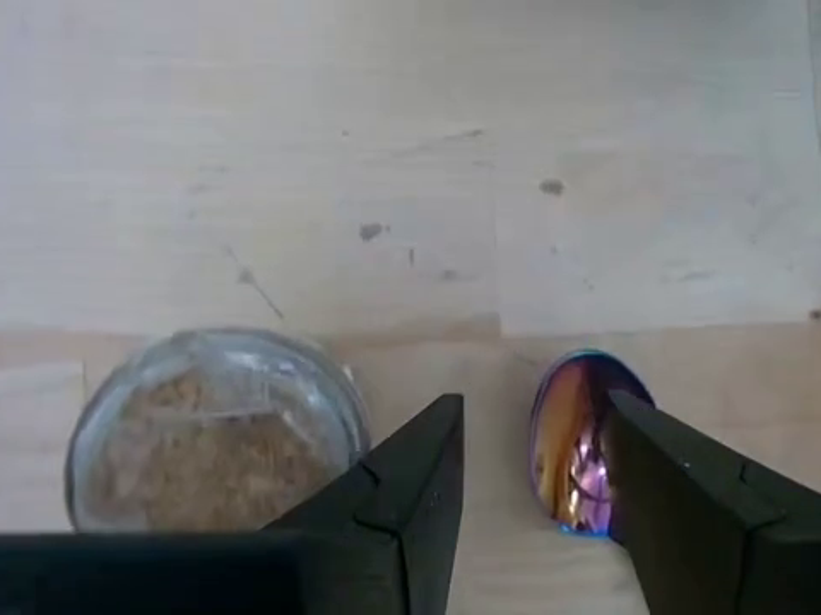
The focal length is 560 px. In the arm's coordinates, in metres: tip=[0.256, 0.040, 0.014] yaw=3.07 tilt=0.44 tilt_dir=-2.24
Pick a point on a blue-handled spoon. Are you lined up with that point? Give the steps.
Blue-handled spoon: at (572, 448)
Going straight down, the gripper lands at: (494, 395)
Offset right in the image ≈ 0.012 m
Offset up in the image ≈ -0.009 m
Image right, in the arm's axes = (cos(yaw), sin(yaw)) = (cos(3.07), sin(3.07)) = (-0.997, 0.072)
Image up, in the arm's axes = (-sin(yaw), cos(yaw)) = (-0.072, -0.997)
Move = offset right × image right + offset up × image up = 0.012 × (-0.997, 0.072) + (-0.009) × (-0.072, -0.997) = (-0.011, 0.010) m
New position = tip + move = (0.256, 0.040) + (-0.011, 0.010) = (0.245, 0.050) m
Length of the move = √((-0.011)² + 0.010²) = 0.015 m
Lined up (within 0.02 m)? 0.015 < 0.02, so yes
